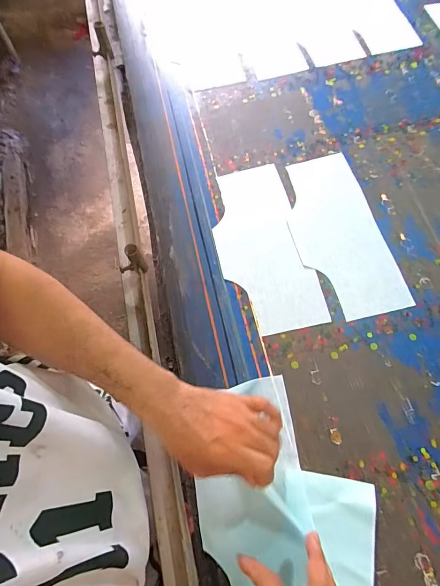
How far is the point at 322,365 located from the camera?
18.98 inches

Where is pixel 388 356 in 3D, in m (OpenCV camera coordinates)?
(0.229, 0.087, 0.483)

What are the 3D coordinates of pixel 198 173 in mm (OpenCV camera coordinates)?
(-37, -206, 610)

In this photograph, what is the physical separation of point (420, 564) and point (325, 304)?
1.041 ft

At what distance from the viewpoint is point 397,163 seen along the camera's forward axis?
0.612 meters

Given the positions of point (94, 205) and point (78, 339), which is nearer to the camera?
point (78, 339)

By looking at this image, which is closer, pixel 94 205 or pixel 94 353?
pixel 94 353

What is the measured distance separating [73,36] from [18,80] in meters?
0.479

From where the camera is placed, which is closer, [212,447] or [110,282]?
[212,447]

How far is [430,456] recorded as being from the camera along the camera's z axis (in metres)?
0.436

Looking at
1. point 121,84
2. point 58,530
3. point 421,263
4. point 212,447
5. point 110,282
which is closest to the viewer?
point 58,530

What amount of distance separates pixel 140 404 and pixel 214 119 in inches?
21.03

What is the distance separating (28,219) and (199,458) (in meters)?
1.658

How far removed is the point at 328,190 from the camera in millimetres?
594

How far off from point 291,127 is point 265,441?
1.772ft

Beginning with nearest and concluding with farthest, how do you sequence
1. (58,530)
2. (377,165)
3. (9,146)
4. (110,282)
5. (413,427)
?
(58,530) < (413,427) < (377,165) < (110,282) < (9,146)

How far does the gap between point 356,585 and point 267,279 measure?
37.6cm

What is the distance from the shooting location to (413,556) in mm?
399

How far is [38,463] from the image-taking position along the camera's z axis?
26.7 centimetres

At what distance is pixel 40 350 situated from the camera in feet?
1.182

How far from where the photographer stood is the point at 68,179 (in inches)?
72.26

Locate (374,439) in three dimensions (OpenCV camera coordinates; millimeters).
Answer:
(194, 184, 446)

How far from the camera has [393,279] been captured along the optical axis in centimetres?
52.5
